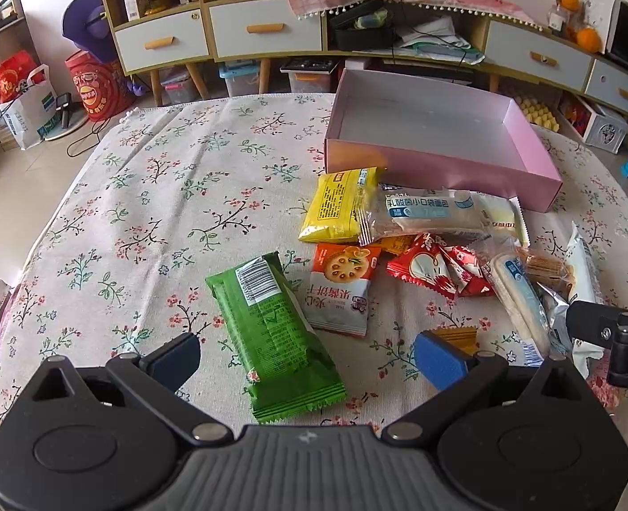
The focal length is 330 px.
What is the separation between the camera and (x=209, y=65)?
105.0 cm

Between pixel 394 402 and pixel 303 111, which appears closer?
pixel 394 402

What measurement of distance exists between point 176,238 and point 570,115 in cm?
161.4

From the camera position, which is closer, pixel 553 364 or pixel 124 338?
pixel 553 364

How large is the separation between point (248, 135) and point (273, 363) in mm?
299

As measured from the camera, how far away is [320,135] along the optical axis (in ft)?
1.234

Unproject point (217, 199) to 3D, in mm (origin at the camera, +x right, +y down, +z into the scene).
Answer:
(-95, -55, 313)

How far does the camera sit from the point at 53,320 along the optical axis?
23.1cm

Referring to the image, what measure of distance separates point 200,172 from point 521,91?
4.700ft

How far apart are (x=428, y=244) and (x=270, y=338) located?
12.9cm

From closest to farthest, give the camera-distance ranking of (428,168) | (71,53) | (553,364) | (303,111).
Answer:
1. (553,364)
2. (428,168)
3. (303,111)
4. (71,53)

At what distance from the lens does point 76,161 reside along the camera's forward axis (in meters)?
1.012

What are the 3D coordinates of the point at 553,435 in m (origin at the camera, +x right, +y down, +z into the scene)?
(0.051, 0.038, 0.048)

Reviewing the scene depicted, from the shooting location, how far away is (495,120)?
16.13 inches

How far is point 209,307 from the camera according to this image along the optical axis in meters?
0.242

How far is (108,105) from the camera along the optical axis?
1135 millimetres

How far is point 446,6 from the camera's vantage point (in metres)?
0.756

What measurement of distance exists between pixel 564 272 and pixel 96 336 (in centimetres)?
38.4

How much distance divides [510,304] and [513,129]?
307mm

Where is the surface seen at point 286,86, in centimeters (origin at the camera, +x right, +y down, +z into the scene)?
(-10.2, -64.7, 114.8)

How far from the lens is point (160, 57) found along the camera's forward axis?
3.142 ft

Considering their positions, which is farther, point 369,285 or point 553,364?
point 369,285

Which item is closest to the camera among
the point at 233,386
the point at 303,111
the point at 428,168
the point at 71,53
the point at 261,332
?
the point at 261,332
